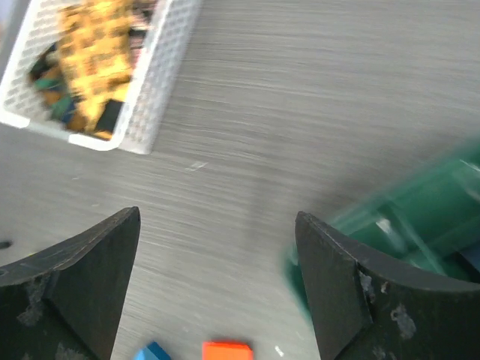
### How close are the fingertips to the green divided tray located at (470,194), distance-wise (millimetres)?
272

